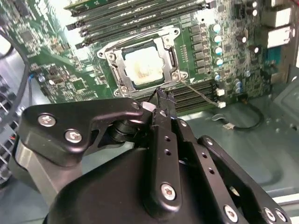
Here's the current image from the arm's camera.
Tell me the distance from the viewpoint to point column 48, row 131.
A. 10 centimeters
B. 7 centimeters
B

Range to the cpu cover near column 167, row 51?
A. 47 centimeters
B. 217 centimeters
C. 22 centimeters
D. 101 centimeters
C

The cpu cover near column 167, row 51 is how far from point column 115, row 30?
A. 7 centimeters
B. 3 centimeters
A

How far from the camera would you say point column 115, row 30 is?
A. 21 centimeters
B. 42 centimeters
A

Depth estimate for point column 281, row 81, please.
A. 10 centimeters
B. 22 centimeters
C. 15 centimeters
B

